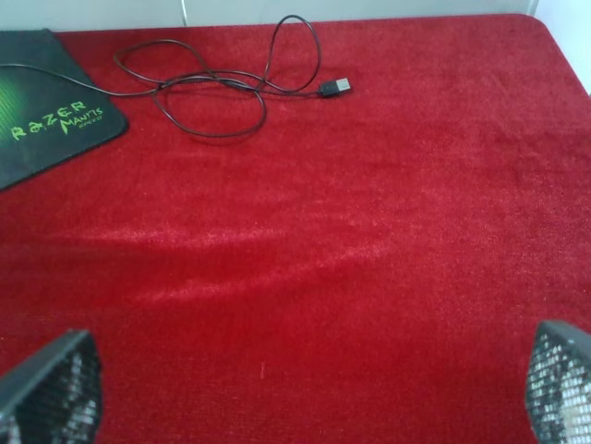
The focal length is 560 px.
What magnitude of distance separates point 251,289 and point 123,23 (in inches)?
15.33

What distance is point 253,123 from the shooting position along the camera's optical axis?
0.541 m

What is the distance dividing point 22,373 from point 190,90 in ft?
1.652

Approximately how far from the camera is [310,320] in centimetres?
40.7

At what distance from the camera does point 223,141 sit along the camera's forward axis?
526 millimetres

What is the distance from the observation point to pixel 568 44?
2.043 feet

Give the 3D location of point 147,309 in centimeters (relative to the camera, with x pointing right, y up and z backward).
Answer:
(-11.0, -6.4, -41.5)

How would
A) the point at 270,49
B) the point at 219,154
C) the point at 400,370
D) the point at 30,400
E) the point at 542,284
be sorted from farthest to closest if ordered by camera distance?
the point at 270,49
the point at 219,154
the point at 542,284
the point at 400,370
the point at 30,400

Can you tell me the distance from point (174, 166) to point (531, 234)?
308mm

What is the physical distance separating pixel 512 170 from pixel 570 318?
0.479ft

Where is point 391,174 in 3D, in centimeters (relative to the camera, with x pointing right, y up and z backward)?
(8.3, 4.2, -49.6)

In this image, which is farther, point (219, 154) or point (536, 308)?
point (219, 154)

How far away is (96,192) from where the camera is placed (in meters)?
0.486

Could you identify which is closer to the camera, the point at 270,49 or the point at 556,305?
the point at 556,305

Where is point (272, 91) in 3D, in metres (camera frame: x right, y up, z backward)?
(-0.025, 0.133, -0.570)

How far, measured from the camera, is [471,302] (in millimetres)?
414

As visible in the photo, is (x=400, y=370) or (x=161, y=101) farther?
(x=161, y=101)

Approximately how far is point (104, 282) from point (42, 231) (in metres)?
0.078

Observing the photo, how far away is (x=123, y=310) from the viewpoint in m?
0.415

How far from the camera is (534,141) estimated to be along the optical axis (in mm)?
520

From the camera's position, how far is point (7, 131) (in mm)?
531

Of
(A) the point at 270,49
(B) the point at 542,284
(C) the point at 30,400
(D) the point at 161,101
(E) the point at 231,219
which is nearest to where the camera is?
(C) the point at 30,400

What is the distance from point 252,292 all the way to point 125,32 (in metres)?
0.375
